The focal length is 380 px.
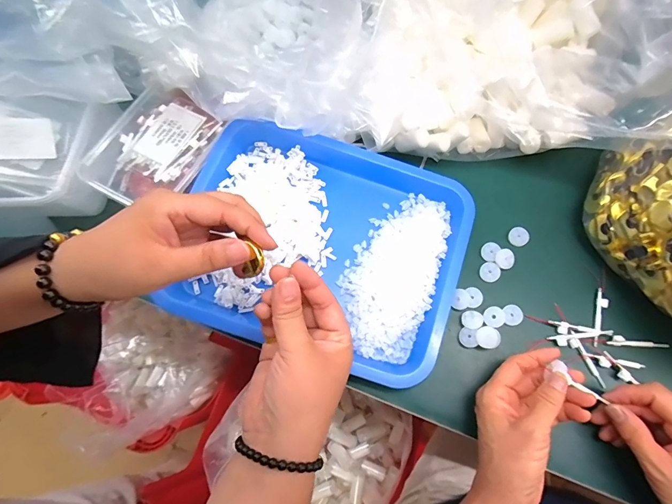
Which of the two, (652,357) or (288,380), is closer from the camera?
(288,380)

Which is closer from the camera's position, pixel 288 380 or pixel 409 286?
pixel 288 380

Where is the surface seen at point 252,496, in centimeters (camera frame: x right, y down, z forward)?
(-4.9, 14.9, 23.6)

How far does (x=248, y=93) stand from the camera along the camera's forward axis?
34.5 centimetres

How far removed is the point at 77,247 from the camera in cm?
26.5

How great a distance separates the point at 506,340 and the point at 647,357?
0.450 feet

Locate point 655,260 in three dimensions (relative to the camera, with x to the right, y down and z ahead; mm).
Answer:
(284, 7, 303)

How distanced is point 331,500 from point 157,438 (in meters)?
0.320

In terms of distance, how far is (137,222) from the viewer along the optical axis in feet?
0.855

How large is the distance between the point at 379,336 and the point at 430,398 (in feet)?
0.255

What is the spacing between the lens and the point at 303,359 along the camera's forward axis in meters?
0.256

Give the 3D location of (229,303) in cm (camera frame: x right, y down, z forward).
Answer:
(-10.2, 5.0, 38.1)

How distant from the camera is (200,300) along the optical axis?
390mm

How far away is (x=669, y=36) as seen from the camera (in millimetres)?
271

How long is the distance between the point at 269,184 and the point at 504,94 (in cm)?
26.9

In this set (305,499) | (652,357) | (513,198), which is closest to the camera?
(305,499)

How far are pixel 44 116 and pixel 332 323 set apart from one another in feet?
1.464

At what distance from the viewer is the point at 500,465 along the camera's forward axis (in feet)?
0.883

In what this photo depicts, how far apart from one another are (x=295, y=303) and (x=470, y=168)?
0.276 metres

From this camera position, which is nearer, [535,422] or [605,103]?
[535,422]

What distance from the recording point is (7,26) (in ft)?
1.130

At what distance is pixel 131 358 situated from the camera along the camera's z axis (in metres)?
0.838

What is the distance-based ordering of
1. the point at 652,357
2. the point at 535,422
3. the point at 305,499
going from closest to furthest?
the point at 305,499 < the point at 535,422 < the point at 652,357
